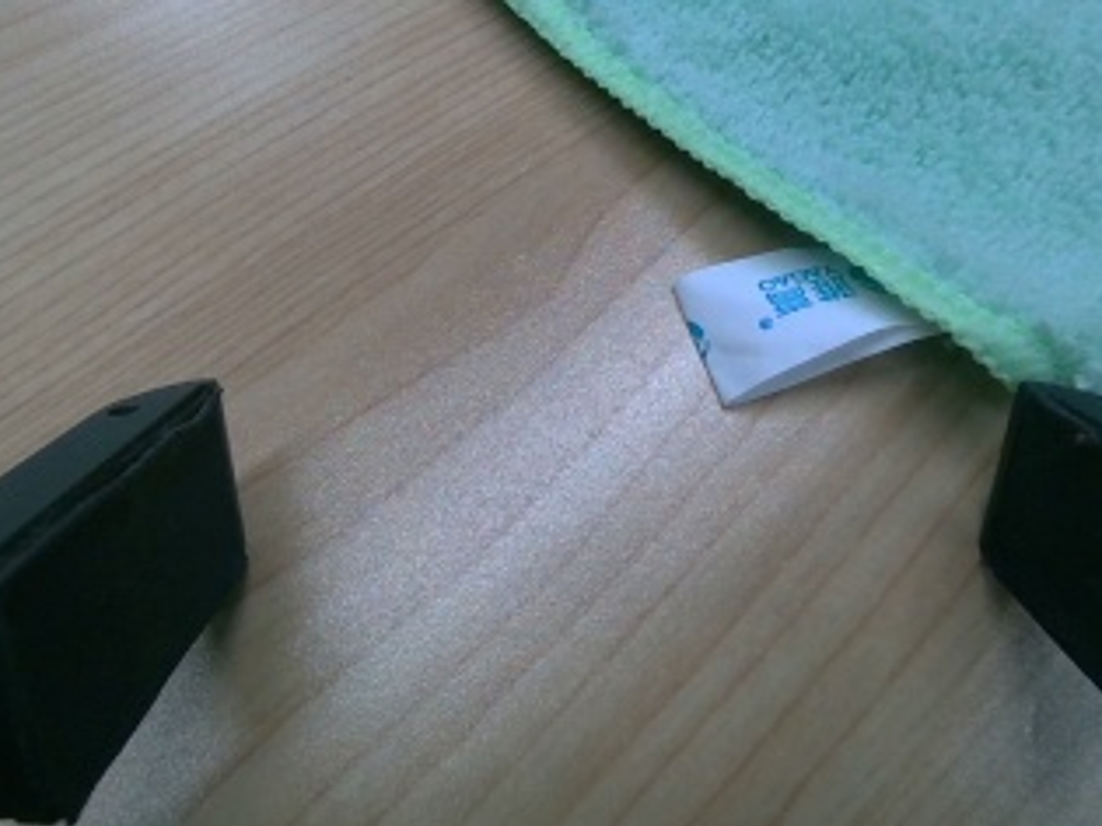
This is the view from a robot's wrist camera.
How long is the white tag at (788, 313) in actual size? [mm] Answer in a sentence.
The estimate for the length of the white tag at (788, 313) is 26 mm.
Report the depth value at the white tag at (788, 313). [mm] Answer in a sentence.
The distance from the camera to the white tag at (788, 313) comes out to 104 mm.
